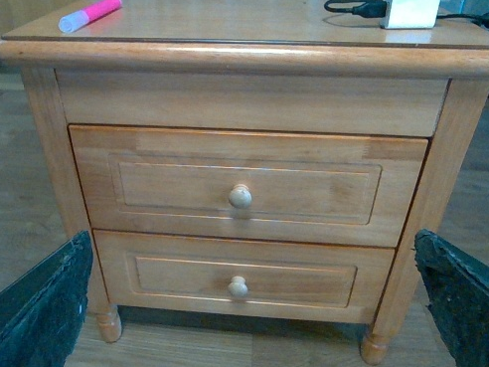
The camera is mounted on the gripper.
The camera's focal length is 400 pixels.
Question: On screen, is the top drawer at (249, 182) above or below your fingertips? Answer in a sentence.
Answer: In the shot, the top drawer at (249, 182) is above the fingertips.

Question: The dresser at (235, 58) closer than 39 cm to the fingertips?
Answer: Yep

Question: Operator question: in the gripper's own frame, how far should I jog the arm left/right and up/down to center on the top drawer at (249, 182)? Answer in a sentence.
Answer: The gripper should go 2.9 cm to the right and 17.5 cm down.

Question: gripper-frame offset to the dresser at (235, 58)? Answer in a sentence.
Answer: Measured from the fingertips in the tool frame, the dresser at (235, 58) lies 0.9 cm to the right, 3.3 cm down and 26.6 cm forward.

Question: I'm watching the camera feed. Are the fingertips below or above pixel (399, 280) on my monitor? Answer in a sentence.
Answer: In the picture, the fingertips are above pixel (399, 280).

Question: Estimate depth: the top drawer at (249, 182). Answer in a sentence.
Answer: Its depth is about 43.2 cm.

